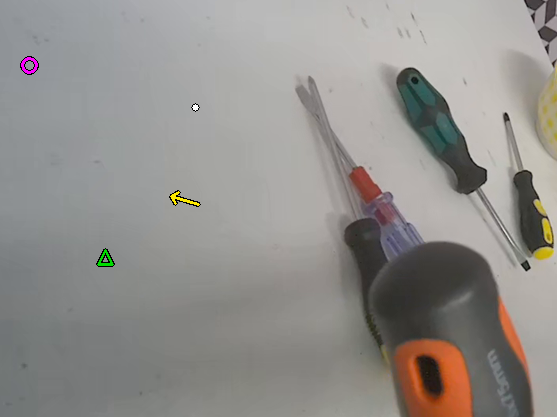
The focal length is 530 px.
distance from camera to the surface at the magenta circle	29.2 centimetres
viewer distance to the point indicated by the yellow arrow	29.5 centimetres
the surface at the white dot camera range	32.7 centimetres
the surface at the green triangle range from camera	26.6 centimetres
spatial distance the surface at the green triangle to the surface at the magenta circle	9.1 centimetres
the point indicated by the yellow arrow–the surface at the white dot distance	5.7 centimetres
